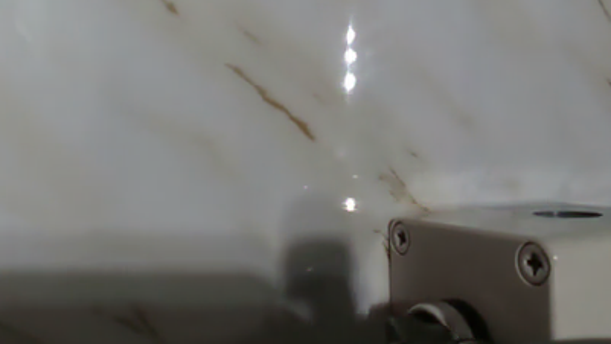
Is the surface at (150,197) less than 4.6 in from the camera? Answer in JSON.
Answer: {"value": false}
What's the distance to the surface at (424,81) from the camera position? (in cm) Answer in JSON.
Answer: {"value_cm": 25.2}
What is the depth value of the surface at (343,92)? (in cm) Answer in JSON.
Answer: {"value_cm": 23.5}
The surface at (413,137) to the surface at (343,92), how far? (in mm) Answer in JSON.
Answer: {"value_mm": 33}
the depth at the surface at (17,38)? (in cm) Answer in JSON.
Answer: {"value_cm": 18.6}
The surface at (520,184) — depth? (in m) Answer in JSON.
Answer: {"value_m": 0.275}
